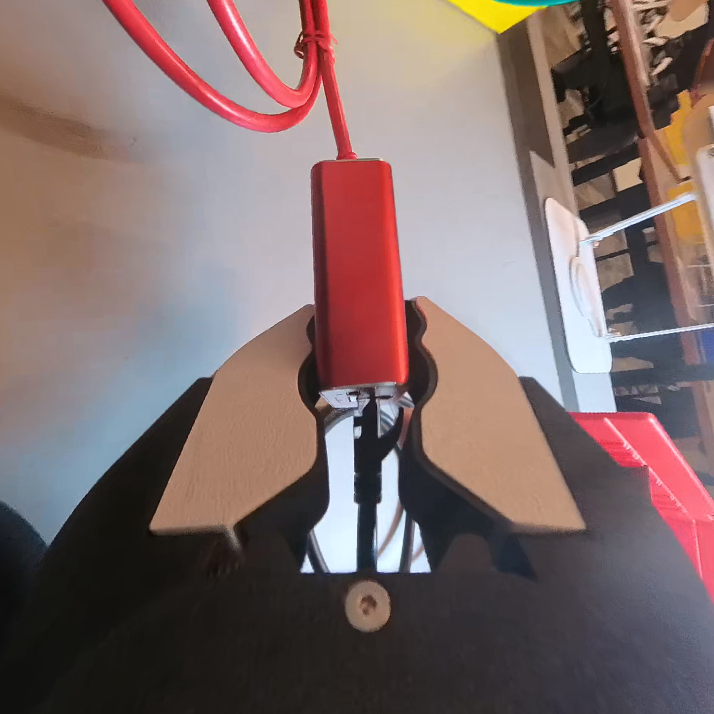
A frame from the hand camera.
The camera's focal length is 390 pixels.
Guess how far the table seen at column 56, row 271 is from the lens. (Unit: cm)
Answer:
13.5 centimetres
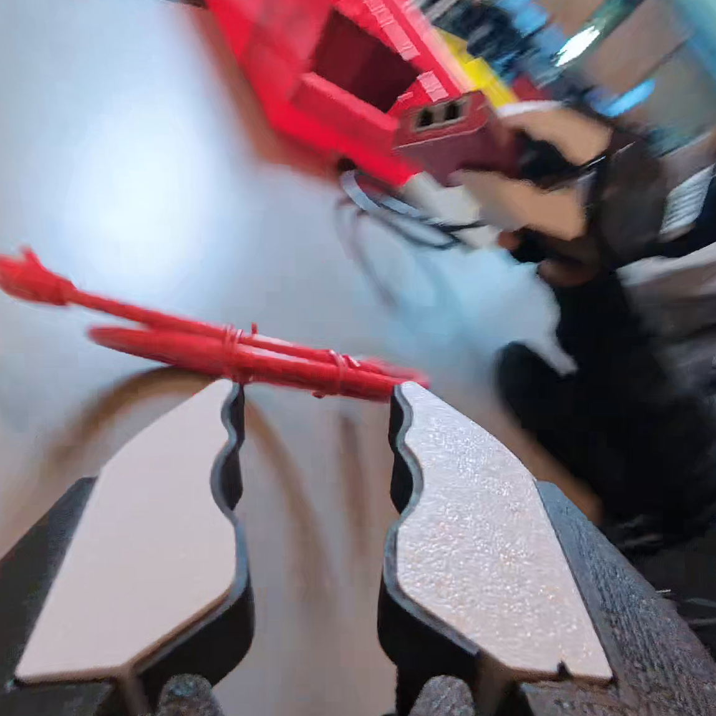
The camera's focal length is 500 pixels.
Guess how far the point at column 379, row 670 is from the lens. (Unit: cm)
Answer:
20.1 centimetres
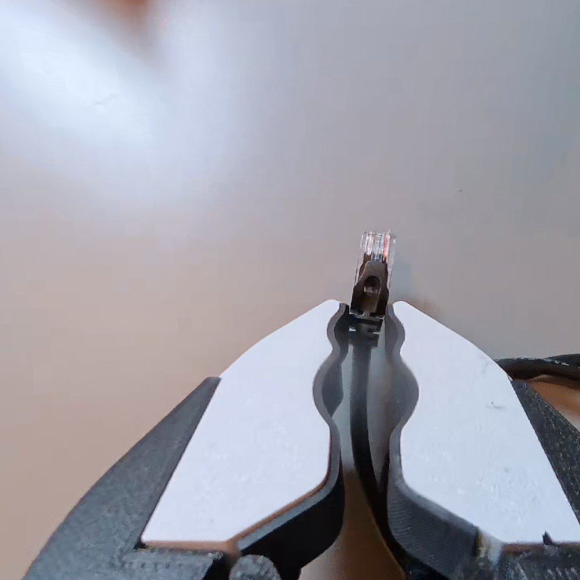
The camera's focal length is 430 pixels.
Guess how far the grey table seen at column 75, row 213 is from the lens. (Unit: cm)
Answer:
18.3 centimetres
